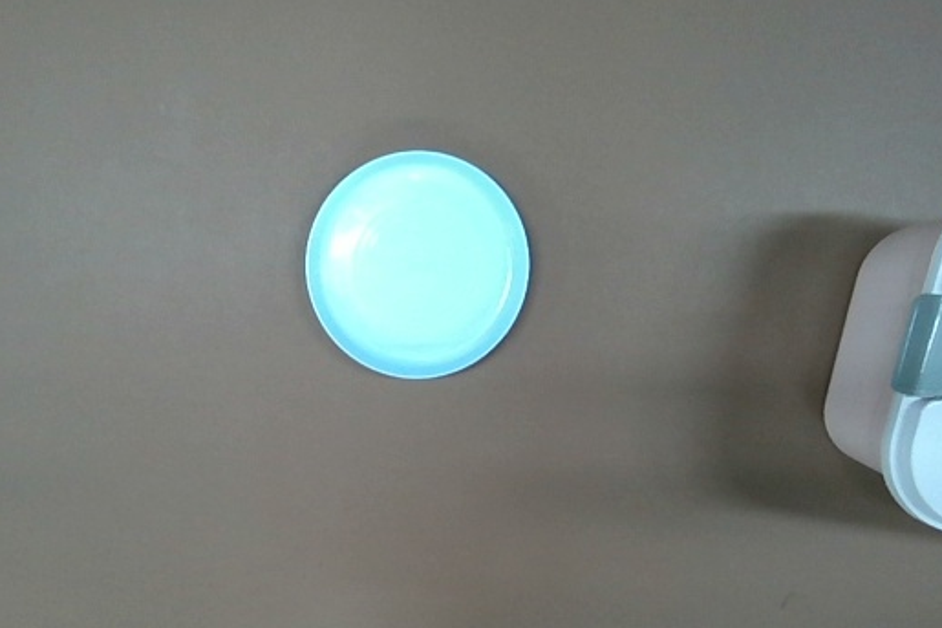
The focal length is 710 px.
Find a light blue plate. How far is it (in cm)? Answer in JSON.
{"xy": [417, 253], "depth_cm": 59.4}
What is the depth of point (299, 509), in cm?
64.9
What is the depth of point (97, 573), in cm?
67.0
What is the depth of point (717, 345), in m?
0.604
